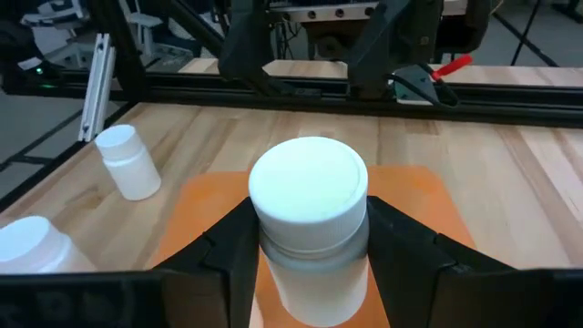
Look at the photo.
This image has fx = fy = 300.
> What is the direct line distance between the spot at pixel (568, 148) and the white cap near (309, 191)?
It's about 373mm.
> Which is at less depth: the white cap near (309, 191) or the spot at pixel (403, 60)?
It looks like the white cap near (309, 191) is nearer.
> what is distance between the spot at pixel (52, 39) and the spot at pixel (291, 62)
Approximately 3534mm.
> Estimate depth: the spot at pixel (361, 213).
102mm from the camera.
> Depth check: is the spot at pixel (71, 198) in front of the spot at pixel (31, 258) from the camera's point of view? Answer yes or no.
No
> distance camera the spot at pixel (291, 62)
The spot at pixel (291, 62) sits about 557mm away.
